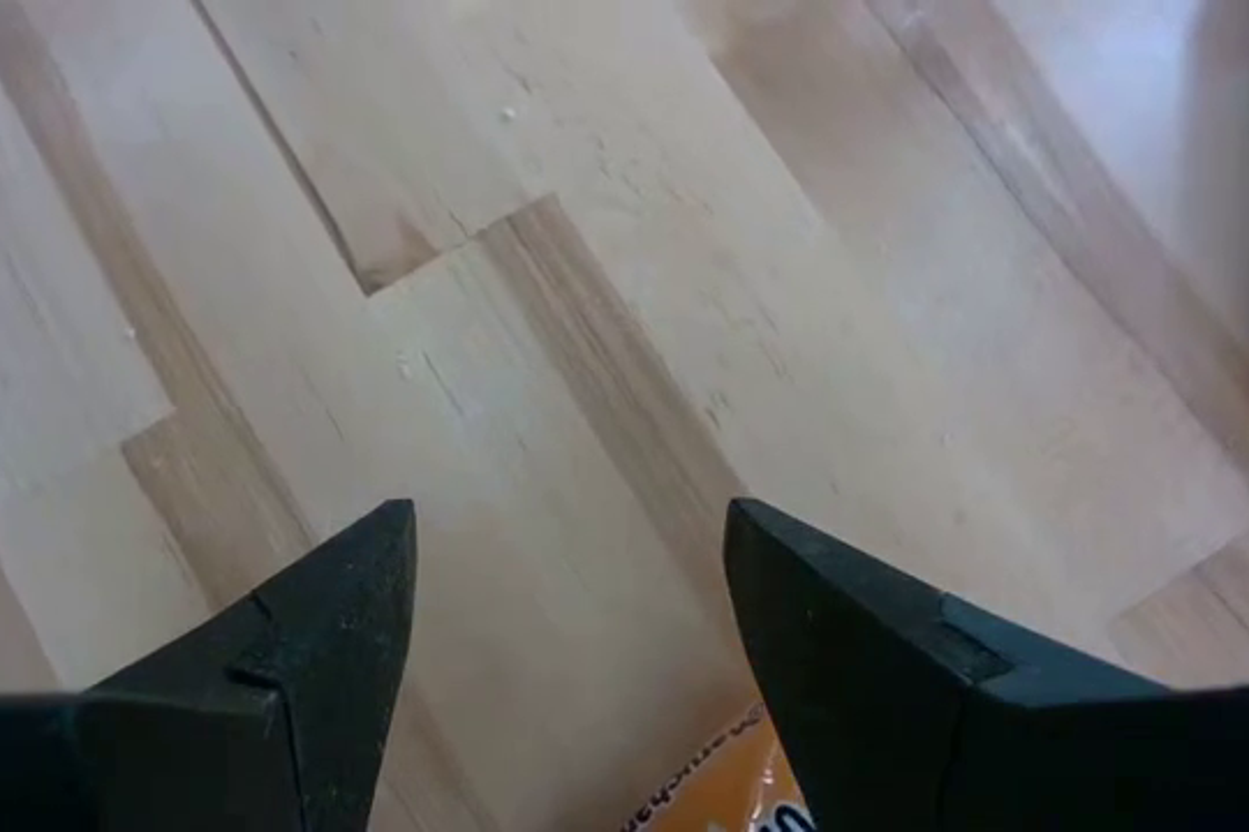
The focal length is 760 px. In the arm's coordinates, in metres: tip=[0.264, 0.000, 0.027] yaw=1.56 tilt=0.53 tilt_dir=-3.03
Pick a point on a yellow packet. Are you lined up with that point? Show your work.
Yellow packet: at (732, 793)
Where the gripper would land: (584, 543)
Offset right in the picture ~ 0.024 m
Offset up in the picture ~ -0.043 m
Picture right, in the arm's axes = (cos(yaw), sin(yaw)) = (cos(1.56), sin(1.56)) = (0.011, 1.000)
Picture up, in the arm's axes = (-sin(yaw), cos(yaw)) = (-1.000, 0.011)
Move = offset right * picture right + offset up * picture up = 0.024 * (0.011, 1.000) + (-0.043) * (-1.000, 0.011) = (0.043, 0.024) m
Target = tip + move = (0.264, 0.000) + (0.043, 0.024) = (0.307, 0.024) m
Length of the move = sqrt(0.043**2 + 0.024**2) = 0.049 m
Lined up (within 0.02 m)? 0.049 >= 0.02, so no
